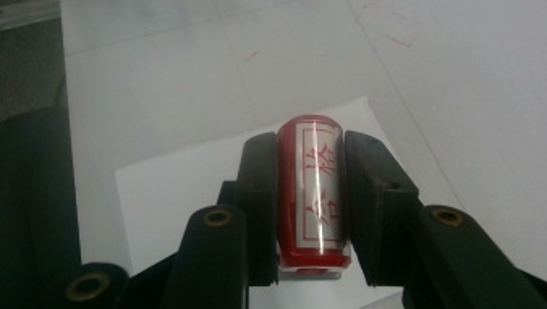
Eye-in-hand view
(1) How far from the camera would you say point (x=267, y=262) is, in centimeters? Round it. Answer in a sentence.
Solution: From where the picture was taken, point (x=267, y=262) is about 8cm away.
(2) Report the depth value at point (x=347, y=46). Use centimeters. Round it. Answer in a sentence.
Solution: Point (x=347, y=46) has a depth from the camera of 23cm.
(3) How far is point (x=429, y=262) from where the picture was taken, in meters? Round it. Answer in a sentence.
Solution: The camera is separated from point (x=429, y=262) by 0.06m.
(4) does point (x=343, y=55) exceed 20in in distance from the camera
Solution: no
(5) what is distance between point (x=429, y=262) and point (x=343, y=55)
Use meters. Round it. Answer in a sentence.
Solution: Measured point to point, point (x=429, y=262) and point (x=343, y=55) are 0.19m apart.
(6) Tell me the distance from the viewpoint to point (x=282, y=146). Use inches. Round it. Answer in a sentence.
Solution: The estimated depth of point (x=282, y=146) from the camera is 4in.
